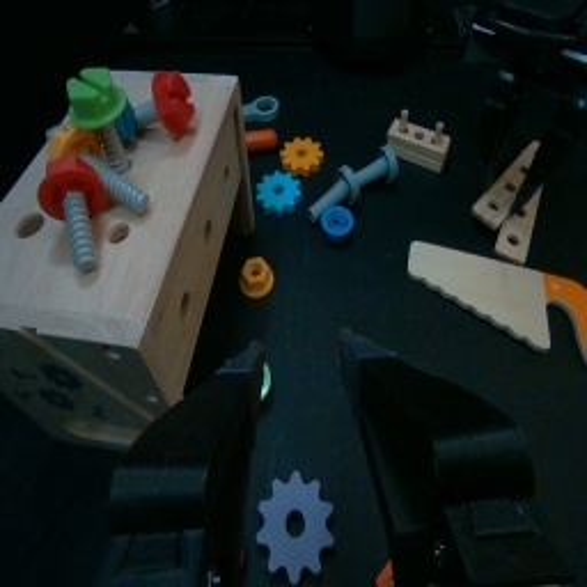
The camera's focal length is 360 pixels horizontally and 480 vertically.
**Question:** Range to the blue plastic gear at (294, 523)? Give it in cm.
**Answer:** 24.7 centimetres

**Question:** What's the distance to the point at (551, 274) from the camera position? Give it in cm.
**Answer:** 33.5 centimetres

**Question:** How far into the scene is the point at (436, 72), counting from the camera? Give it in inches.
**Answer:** 20.1 inches

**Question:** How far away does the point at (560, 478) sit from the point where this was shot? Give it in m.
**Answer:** 0.252 metres

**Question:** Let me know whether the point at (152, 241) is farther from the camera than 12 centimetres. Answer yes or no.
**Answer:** yes

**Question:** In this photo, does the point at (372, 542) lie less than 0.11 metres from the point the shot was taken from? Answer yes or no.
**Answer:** no

